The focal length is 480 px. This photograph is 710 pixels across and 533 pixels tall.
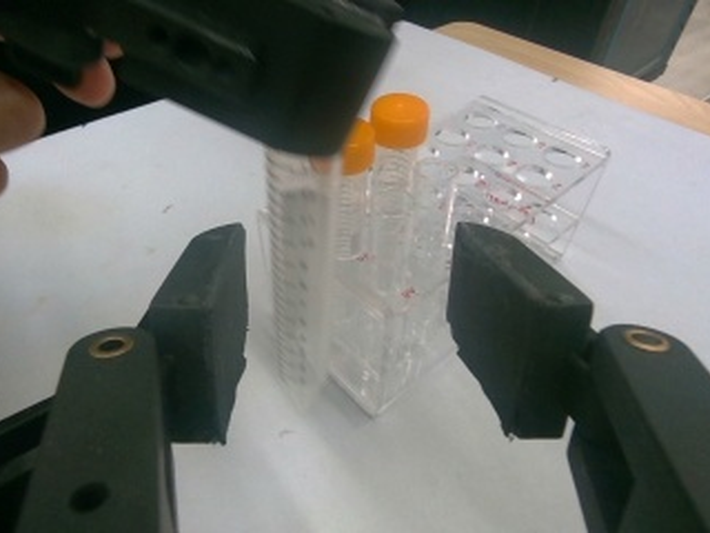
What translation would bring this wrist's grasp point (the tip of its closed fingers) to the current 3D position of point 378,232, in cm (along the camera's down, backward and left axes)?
(-2.1, -9.0, -1.0)

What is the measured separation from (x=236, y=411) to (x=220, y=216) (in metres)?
0.143

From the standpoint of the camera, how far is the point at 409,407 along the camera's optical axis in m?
0.223

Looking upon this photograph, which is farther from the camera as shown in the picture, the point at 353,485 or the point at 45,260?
the point at 45,260

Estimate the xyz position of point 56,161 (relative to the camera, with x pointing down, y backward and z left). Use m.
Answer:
(-0.082, -0.354, 0.231)

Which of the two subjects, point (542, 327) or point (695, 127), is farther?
point (695, 127)

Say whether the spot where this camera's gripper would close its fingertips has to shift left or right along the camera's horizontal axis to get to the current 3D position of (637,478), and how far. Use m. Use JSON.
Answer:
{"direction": "right", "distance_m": 0.035}

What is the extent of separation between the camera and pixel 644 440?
6.1 centimetres

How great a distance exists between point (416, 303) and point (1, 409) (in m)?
0.201

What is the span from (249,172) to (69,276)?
14.1 cm

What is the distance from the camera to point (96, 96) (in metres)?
0.117

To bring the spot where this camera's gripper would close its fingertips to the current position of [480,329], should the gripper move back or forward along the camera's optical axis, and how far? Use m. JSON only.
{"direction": "back", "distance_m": 0.018}

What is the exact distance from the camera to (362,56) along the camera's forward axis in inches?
2.84

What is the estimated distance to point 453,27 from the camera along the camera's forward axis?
1.930ft

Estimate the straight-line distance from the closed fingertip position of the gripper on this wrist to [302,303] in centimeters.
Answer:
1.7

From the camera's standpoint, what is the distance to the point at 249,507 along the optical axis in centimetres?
19.0

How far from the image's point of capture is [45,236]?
29.6cm

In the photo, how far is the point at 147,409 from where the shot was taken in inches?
2.32

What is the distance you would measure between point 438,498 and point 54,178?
33.4 cm

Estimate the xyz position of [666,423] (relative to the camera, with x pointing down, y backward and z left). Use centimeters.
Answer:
(1.9, -6.1, -3.7)

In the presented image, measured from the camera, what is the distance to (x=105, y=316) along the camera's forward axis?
9.99 inches

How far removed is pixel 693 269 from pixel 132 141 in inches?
15.56

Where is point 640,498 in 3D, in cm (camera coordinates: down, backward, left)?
(2.8, -6.0, -3.4)

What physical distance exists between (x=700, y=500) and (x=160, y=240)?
0.295m

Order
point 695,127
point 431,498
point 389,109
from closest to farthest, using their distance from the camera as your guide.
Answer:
point 389,109 → point 431,498 → point 695,127

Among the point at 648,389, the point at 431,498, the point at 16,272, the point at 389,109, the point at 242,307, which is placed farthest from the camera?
the point at 16,272

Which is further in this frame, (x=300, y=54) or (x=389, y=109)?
(x=389, y=109)
